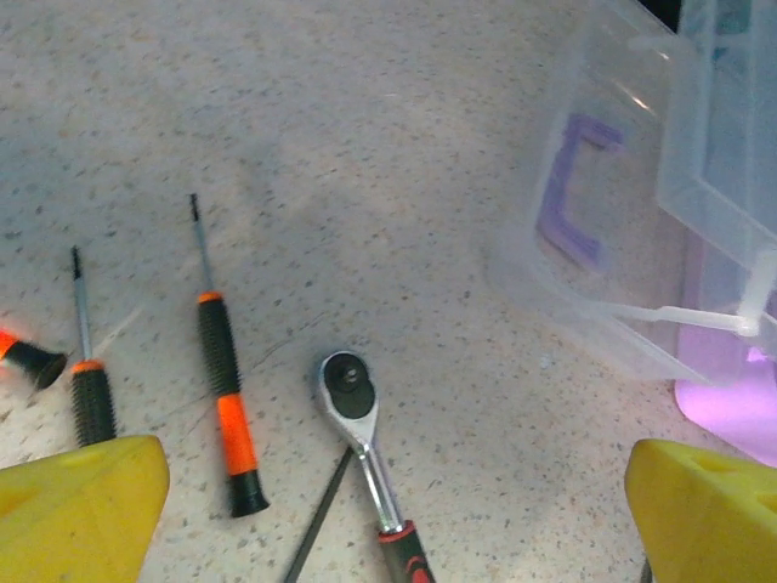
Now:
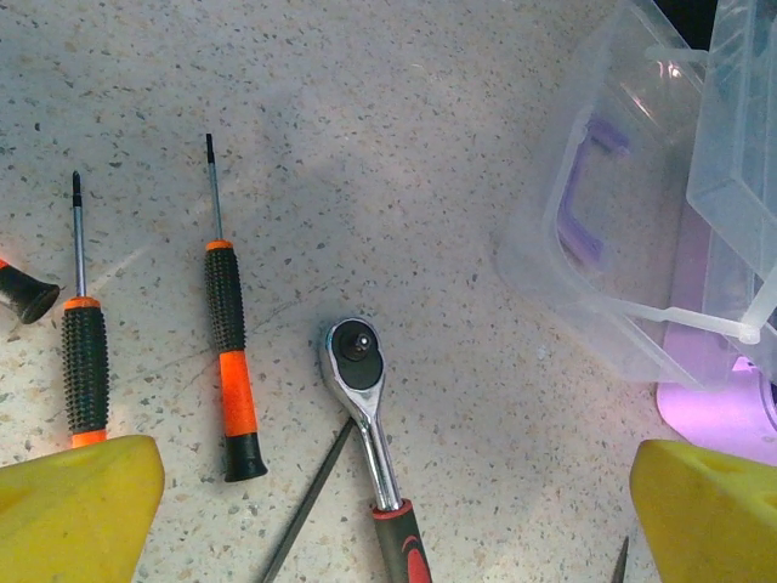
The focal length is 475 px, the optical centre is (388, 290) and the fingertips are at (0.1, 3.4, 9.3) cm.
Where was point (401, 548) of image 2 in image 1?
[406, 569]
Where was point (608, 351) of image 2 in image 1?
[614, 353]
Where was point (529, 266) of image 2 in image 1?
[519, 277]
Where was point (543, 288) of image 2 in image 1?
[536, 297]
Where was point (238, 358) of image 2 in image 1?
[234, 401]
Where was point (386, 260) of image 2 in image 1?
[375, 289]
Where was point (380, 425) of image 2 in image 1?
[378, 450]
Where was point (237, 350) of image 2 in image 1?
[233, 393]
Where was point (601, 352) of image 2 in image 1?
[608, 354]
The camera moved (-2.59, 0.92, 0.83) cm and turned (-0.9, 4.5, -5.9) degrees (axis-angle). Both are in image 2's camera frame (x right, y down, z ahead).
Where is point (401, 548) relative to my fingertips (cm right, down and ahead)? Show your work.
In image 1: (406, 569)
Lens distortion: small
Corrected for the turn = (406, 569) rotated by (0.9, -4.5, 5.9) degrees = (341, 558)
Shift in x = 341 - 401 = -60 px
Pixels from centre = 341 - 388 = -47 px
Depth = (focal length × move right - pixels from centre × move ahead) / shift = (475 × (-2.59) - (-47) × 0.83) / (-60) = (-1230.25 - (-39.01)) / (-60) = -1191.24 / (-60) = 19.9 cm
Right of the camera ≈ 0.6 cm
Down from the camera ≈ 11.0 cm
Offset = (right, down, depth) - fingertips = (0.6, 11.0, 19.9) - (0.1, 3.4, 9.3) = (0.5, 7.6, 10.6) cm
Would the fingertips close on that exact spot? no
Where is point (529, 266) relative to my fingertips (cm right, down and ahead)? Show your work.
In image 1: (519, 277)
Lens distortion: small
Corrected for the turn = (519, 277) rotated by (0.9, -4.5, 5.9) degrees = (481, 281)
Shift in x = 481 - 529 = -48 px
Pixels from centre = 481 - 388 = 93 px
Depth = (focal length × move right - pixels from centre × move ahead) / shift = (475 × (-2.59) - 93 × 0.83) / (-48) = (-1230.25 - 77.19) / (-48) = -1307.44 / (-48) = 27.2 cm
Right of the camera = (x - centre x) × depth / focal length = (529 - 388) × 27.2 / 475 = 8.1 cm
Down from the camera = (y - centre y) × depth / focal length = (266 - 290) × 27.2 / 475 = -1.4 cm
Offset = (right, down, depth) - fingertips = (8.1, -1.4, 27.2) - (0.1, 3.4, 9.3) = (8.0, -4.8, 17.9) cm
Would the fingertips close on that exact spot? no
